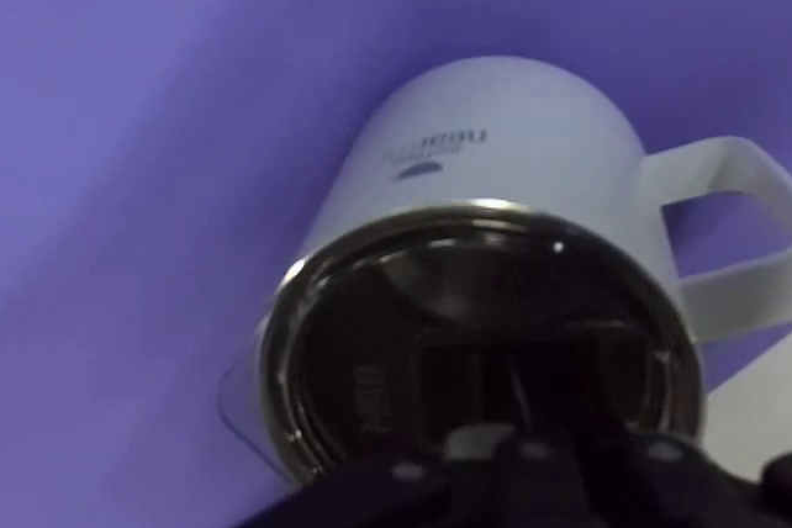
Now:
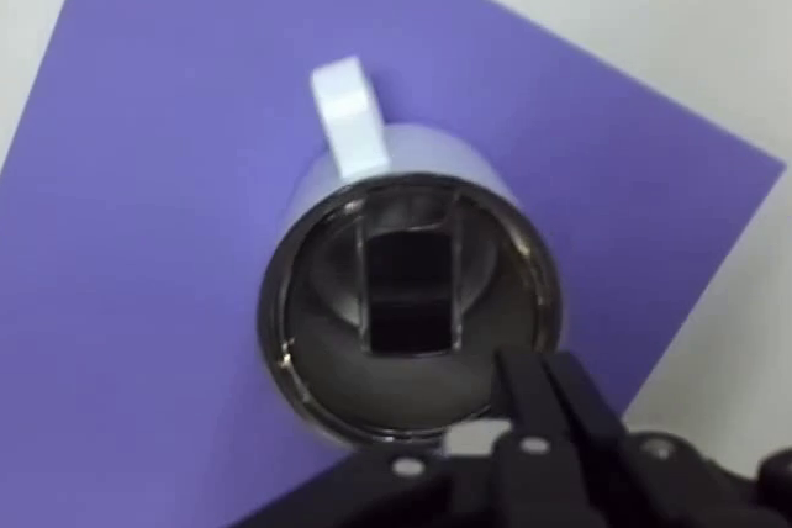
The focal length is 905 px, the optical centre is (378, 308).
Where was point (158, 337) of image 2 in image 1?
[135, 172]
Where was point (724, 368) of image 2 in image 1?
out of view
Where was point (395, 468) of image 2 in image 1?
on the gripper
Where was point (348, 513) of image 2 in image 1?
on the gripper
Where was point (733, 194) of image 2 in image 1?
out of view
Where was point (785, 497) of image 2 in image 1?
on the gripper
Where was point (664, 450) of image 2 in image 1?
on the gripper
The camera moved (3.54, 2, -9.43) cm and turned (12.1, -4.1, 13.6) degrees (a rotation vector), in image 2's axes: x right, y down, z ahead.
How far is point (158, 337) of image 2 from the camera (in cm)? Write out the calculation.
Same point in image 1: (135, 172)
Lens distortion: small
Corrected for the turn = (135, 172) rotated by (-12.1, 4.1, -13.6) degrees = (201, 415)
Parallax in y = 415 - 337 = 78 px
Pixels from centre = 415 - 308 = 107 px
Depth = (focal length × move down - pixels from centre × move ahead) / parallax = (905 × 2 - 107 × (-9.43)) / 78 = (1810 - (-1009.01)) / 78 = 2819.01 / 78 = 36.1 cm
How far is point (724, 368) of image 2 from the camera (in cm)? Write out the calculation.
Same point in image 1: out of view, so can't triangulate
Depth ≈ 36.6 cm
